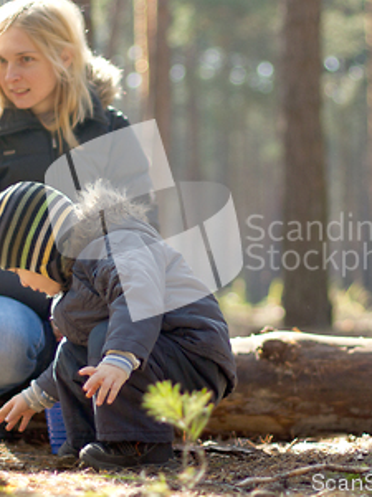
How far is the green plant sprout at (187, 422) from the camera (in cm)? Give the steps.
Edge pixels: (150, 385), (198, 483)
Actual size ≈ 25.4 cm
Size in pixels = sqrt((198 - 150)^2 + (483 - 385)^2) = 109 px
Focal length ≈ 660 px
Depth = focal length * actual size / size in pixels = 660 * 25.4 / 109 = 153.8 cm
